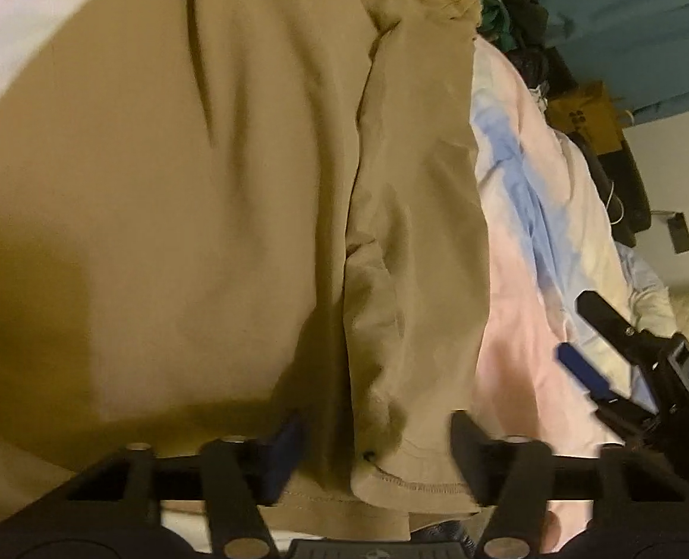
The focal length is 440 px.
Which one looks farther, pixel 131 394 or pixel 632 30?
pixel 632 30

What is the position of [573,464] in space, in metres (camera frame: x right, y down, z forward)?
(0.051, 0.041, 0.084)

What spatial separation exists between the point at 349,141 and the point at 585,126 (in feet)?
5.529

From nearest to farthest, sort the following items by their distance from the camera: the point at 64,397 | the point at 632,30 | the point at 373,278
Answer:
the point at 64,397 < the point at 373,278 < the point at 632,30

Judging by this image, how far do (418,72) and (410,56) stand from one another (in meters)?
0.017

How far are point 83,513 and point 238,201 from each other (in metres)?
0.155

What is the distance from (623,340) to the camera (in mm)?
249

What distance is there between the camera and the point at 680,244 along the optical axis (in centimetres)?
151.8

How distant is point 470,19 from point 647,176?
175.8 centimetres

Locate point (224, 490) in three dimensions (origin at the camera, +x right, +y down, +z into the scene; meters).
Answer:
(-0.024, 0.041, 0.078)

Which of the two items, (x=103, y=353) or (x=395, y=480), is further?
(x=395, y=480)

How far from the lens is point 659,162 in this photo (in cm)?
165.4

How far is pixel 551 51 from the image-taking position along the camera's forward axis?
1.485m

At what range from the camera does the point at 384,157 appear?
281 mm

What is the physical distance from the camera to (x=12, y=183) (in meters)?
0.121

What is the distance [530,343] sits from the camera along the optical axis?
1.383ft

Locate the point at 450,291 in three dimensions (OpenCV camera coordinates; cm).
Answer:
(6.8, 0.7, 28.2)

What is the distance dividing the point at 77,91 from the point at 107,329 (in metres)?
0.096

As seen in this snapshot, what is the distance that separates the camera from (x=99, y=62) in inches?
5.96

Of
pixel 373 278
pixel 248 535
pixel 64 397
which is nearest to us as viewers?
pixel 248 535

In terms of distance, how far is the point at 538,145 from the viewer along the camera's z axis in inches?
24.22

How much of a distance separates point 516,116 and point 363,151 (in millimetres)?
417

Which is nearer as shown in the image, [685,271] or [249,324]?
[249,324]
